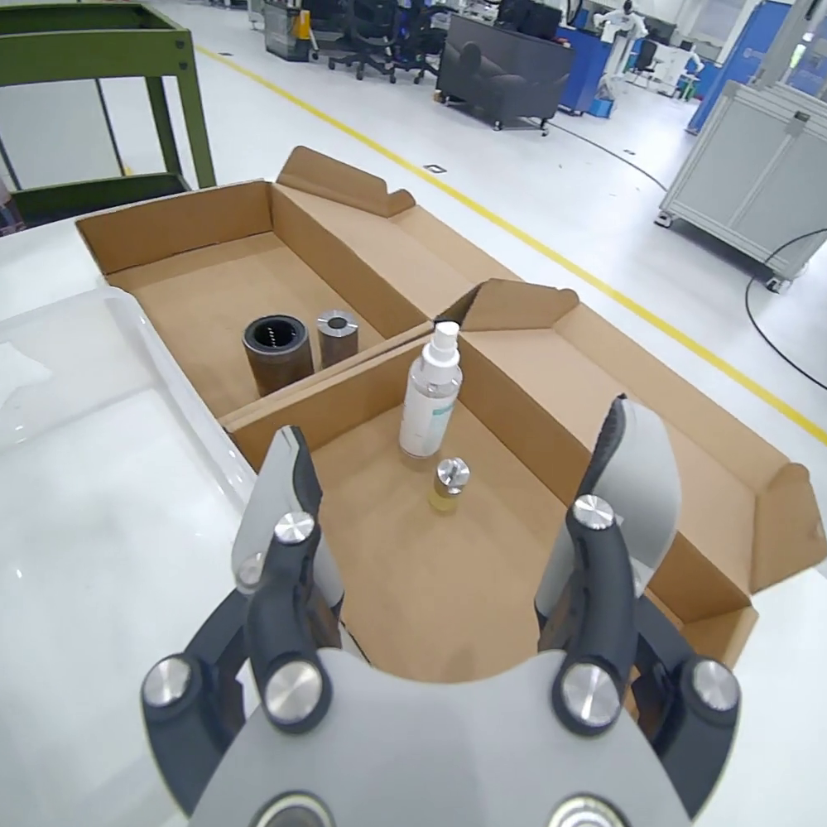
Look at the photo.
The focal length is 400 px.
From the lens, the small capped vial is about 0.30 m away.
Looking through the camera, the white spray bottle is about 0.29 m away.
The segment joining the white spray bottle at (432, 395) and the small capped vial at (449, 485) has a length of 0.07 m.
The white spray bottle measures 0.04 m across.
